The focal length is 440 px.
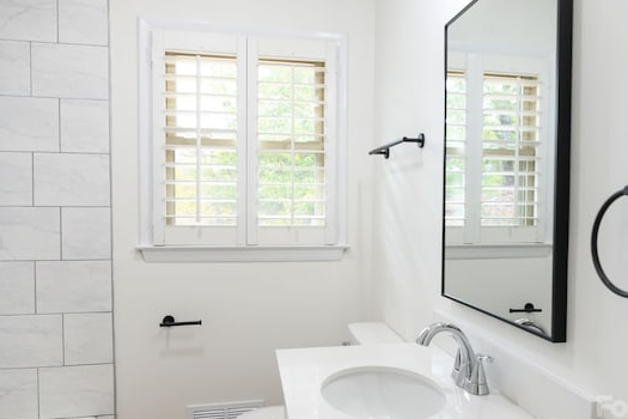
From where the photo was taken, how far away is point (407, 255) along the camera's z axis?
1.83 m

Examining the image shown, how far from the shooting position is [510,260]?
1.13 meters

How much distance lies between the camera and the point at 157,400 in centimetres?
220

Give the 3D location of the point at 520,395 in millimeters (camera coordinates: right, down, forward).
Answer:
(505, 454, 1049)

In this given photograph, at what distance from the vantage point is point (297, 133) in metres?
2.26

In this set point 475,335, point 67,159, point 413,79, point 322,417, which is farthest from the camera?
point 67,159

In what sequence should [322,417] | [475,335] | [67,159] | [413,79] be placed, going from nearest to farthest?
[322,417] < [475,335] < [413,79] < [67,159]

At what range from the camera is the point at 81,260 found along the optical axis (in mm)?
2151

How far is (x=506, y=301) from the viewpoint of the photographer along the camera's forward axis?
112cm

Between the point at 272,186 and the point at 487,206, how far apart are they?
1222 mm

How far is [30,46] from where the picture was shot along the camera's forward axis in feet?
6.87

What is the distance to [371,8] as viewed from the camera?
232cm

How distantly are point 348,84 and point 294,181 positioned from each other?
0.59 m

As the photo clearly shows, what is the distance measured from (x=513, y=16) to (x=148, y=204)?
175 cm

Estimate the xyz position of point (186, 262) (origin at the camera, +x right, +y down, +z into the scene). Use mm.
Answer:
(-627, 262, 2206)

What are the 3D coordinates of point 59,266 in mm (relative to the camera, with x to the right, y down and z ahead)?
(-1196, 268, 2141)

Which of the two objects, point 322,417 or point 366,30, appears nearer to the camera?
point 322,417

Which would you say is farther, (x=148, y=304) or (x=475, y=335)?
(x=148, y=304)

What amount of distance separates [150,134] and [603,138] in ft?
6.31

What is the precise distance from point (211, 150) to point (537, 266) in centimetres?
162

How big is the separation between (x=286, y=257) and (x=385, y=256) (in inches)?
20.3

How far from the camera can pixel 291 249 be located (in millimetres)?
2269

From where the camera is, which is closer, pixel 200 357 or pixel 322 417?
pixel 322 417
